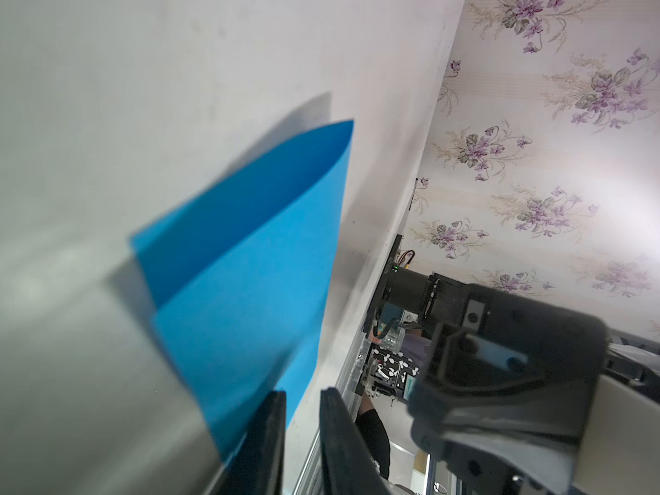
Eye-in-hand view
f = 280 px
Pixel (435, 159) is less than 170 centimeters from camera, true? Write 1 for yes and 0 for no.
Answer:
1
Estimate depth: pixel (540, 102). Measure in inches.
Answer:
23.7 inches, roughly.
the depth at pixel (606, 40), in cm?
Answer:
Somewhere near 51.7 centimeters.
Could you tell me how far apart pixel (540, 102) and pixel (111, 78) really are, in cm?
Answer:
Looks like 76.9 centimeters.
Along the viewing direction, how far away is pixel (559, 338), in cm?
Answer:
Pixel (559, 338) sits about 15.7 centimeters away.
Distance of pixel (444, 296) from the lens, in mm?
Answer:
It's about 454 millimeters away.
